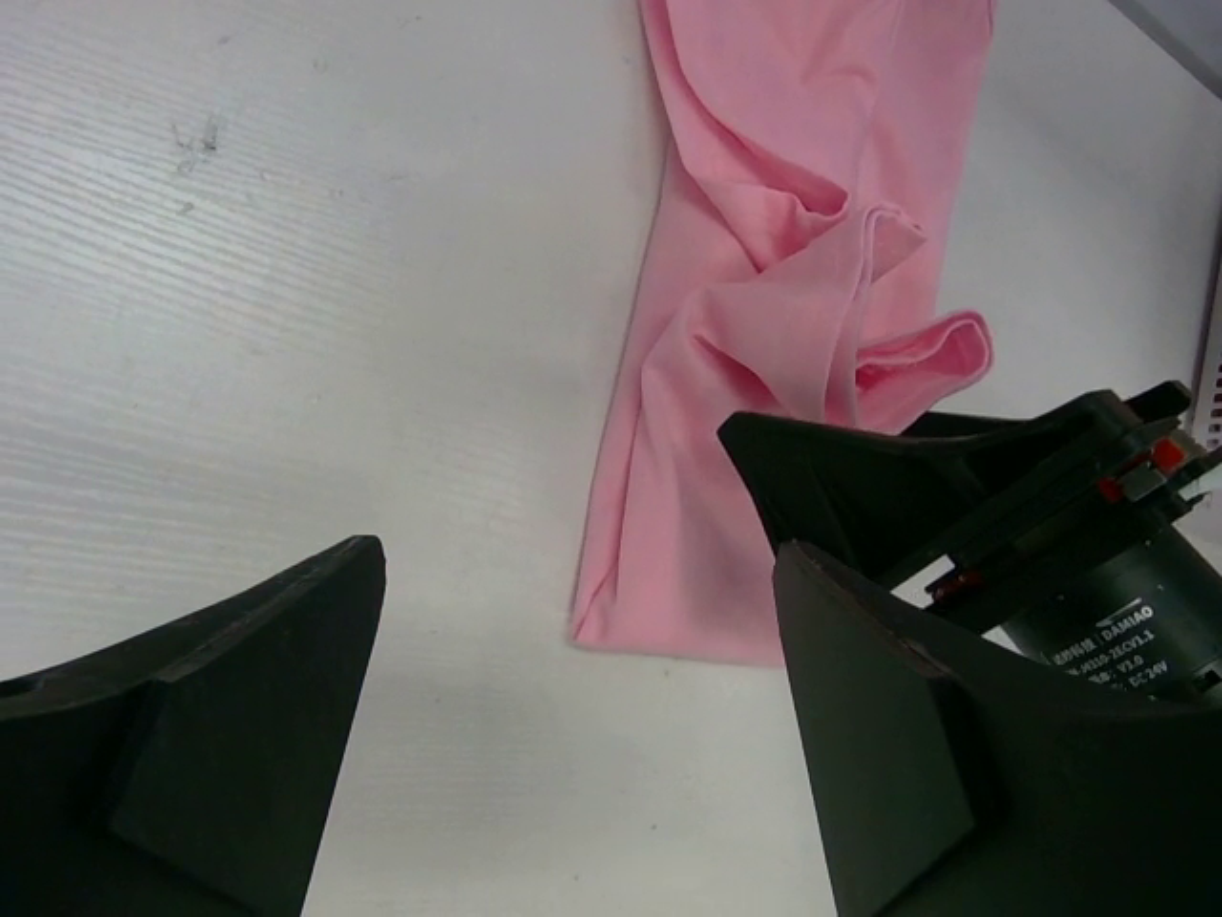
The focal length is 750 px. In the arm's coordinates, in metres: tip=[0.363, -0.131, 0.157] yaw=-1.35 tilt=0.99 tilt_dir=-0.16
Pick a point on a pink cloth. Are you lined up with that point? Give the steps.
Pink cloth: pixel (821, 113)
Spot straight below the gripper: (402, 517)
Offset right in the image: about 0.177 m
Offset up in the image: about 0.176 m
Image right, in the arm's axes = (cos(yaw), sin(yaw)) = (cos(-1.35), sin(-1.35)) = (0.219, -0.976)
Image up, in the arm's axes = (-sin(yaw), cos(yaw)) = (0.976, 0.219)
Move = offset right * image right + offset up * image up = 0.177 * (0.219, -0.976) + 0.176 * (0.976, 0.219) = (0.211, -0.134) m
Goal = tip + move = (0.363, -0.131) + (0.211, -0.134) = (0.574, -0.265) m
Length of the move = sqrt(0.211^2 + (-0.134)^2) = 0.250 m
Lined up (within 0.02 m)? 0.250 >= 0.02, so no
